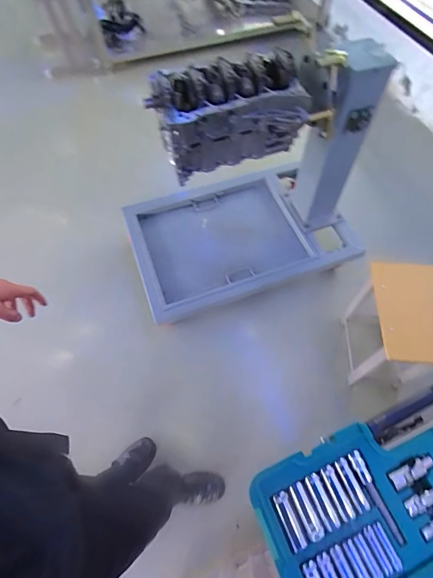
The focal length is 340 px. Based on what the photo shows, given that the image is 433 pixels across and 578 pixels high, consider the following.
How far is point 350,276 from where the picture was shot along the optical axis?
1395 millimetres

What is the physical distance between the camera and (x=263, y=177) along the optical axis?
155.0 cm

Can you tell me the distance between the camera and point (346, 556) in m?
0.418

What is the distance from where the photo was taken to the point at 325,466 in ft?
1.531

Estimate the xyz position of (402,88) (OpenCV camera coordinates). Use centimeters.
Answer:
(116.4, -126.0, 202.0)

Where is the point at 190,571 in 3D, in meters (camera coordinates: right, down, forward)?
(-0.076, 0.836, 1.028)

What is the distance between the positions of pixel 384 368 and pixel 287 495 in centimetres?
100.4

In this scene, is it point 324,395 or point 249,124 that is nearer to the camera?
point 249,124

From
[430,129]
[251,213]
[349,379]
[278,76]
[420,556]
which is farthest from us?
[430,129]

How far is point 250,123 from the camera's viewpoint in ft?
3.132

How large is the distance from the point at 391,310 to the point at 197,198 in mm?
963

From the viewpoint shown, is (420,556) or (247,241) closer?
(420,556)

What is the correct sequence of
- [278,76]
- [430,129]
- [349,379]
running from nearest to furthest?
[278,76], [349,379], [430,129]

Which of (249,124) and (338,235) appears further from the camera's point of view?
(338,235)

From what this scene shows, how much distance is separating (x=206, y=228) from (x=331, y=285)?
0.628 m

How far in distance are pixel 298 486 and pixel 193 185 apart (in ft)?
4.450

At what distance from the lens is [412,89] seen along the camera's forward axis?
198.1 cm

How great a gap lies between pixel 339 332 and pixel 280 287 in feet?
1.021

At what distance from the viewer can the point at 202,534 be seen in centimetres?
109.8

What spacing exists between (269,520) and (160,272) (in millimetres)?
1133

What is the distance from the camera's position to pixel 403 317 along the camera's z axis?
3.368ft

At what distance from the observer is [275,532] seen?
0.434m

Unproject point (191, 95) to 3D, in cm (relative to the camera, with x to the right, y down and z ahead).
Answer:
(-6.6, -52.2, 89.7)
